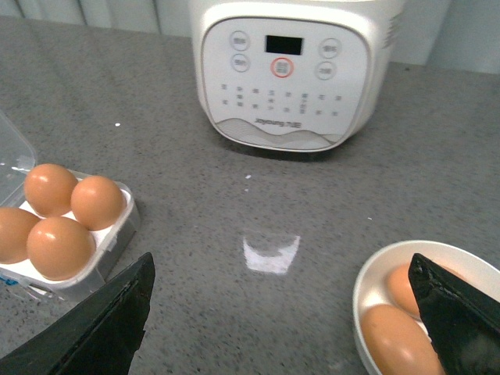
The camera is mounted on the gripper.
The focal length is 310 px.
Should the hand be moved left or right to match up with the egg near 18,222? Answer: left
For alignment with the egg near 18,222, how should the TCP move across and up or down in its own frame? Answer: 18.6 cm left and 6.8 cm down
